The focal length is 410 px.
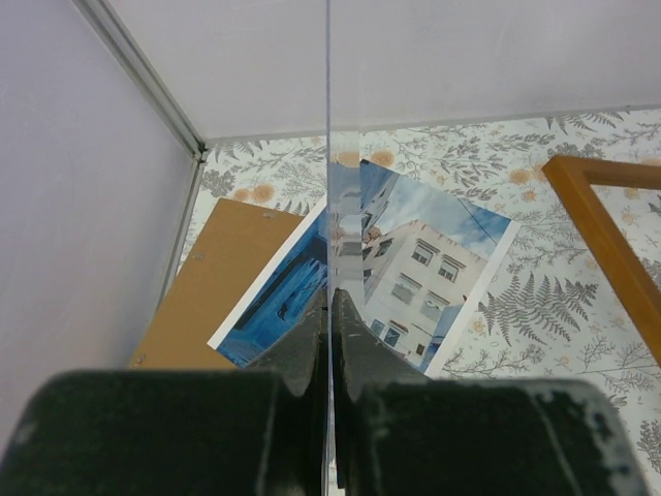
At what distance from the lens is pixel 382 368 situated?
8.0 cm

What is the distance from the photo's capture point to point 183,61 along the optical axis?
65.9 cm

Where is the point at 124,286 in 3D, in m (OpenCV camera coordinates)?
(-0.337, 0.060, 0.639)

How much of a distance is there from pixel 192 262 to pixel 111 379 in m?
0.67

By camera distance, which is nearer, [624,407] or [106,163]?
[624,407]

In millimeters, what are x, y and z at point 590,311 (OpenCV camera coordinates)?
(329, 81, 520)

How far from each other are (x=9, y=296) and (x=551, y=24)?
0.77 m

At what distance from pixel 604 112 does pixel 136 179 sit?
0.78m

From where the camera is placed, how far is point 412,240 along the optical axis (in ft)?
2.02

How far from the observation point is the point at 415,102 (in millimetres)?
695

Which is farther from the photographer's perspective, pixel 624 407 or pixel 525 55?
pixel 525 55

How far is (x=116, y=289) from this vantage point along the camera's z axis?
0.62 metres

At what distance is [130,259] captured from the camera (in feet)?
2.15

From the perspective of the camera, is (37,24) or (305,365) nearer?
(305,365)

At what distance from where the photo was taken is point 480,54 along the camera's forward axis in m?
0.61

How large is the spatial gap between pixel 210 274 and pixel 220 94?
1.052 ft

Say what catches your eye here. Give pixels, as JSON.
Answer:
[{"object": "clear sheet", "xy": [333, 103]}]

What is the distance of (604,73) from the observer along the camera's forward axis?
61.8 centimetres
